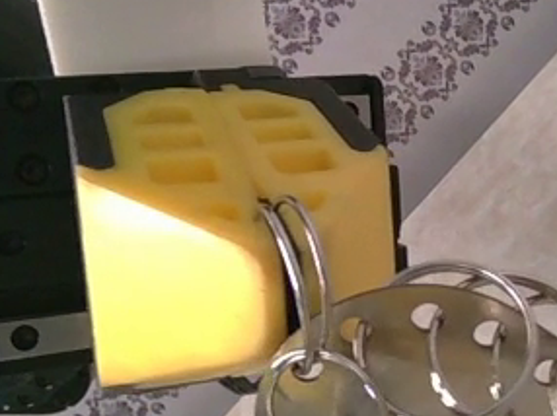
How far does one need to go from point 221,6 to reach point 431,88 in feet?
2.04

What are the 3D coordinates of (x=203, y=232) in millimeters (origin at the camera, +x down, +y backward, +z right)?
(3, -104, -10)

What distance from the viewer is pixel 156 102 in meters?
0.14

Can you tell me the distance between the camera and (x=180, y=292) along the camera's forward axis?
0.352 feet

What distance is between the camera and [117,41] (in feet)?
0.56

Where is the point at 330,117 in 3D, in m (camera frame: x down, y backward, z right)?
(-0.016, -0.140, 0.010)

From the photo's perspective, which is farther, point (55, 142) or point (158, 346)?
point (55, 142)

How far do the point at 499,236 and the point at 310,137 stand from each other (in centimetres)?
47.1

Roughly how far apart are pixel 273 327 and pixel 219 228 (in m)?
0.01

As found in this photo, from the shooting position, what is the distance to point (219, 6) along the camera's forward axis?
0.17 m

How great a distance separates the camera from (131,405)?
81.2 cm

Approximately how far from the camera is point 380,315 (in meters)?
0.11

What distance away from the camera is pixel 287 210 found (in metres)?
0.11

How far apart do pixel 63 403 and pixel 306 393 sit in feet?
0.67

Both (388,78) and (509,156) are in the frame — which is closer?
(509,156)

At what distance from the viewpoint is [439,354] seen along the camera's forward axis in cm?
11.5

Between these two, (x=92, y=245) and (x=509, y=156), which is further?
(x=509, y=156)

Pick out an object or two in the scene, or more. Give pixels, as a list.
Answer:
- keyring (452, 343)
